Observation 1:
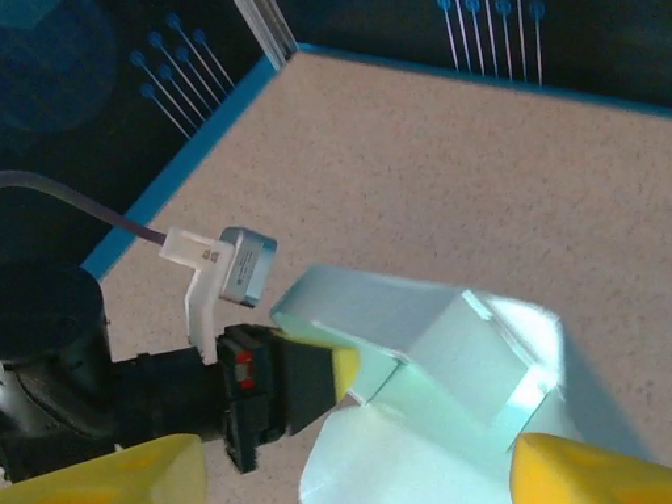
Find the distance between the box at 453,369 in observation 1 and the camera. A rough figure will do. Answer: Approximately 197 mm.
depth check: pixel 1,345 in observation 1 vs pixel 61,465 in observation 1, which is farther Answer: Farther: pixel 61,465 in observation 1
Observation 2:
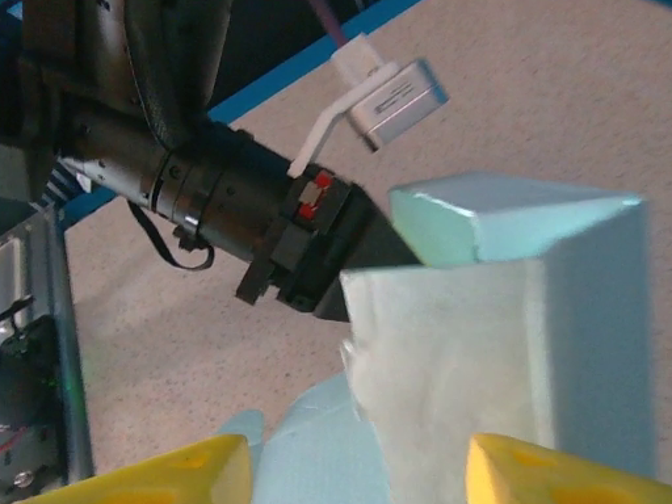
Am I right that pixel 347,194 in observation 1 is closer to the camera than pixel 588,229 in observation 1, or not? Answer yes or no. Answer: No.
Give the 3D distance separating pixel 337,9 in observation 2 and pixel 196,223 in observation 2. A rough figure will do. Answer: About 596 mm apart.
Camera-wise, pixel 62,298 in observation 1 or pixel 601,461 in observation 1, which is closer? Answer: The nearer one is pixel 601,461 in observation 1.
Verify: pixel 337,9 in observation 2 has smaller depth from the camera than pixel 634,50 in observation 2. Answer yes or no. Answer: No.
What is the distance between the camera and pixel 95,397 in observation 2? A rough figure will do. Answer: Around 500 mm.
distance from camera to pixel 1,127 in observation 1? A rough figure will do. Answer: The camera is 613 mm from pixel 1,127 in observation 1.
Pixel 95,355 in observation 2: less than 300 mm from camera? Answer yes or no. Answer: No.
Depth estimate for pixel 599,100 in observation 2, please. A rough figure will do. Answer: Looks like 480 mm.
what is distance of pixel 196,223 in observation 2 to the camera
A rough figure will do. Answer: 244 mm, roughly.
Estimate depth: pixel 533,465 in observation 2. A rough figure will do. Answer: About 75 mm.
